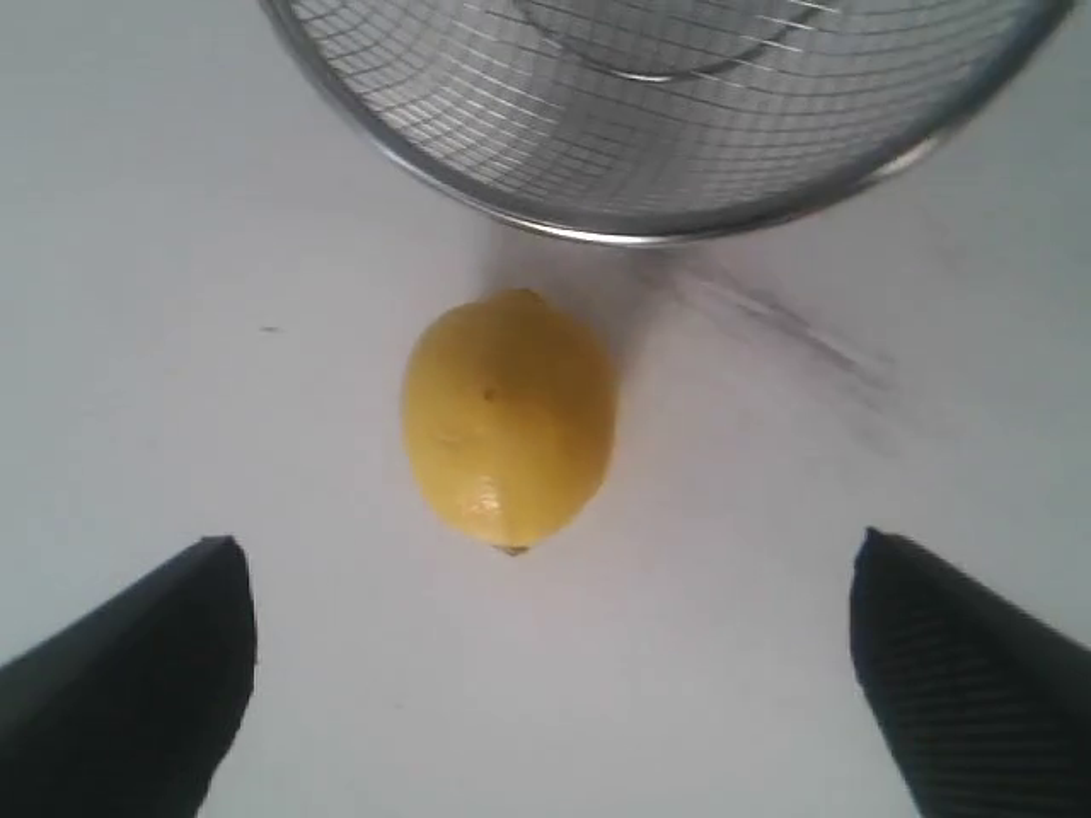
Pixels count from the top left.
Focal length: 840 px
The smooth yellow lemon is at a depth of 0.198 meters.
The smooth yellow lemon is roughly 0.059 meters across.
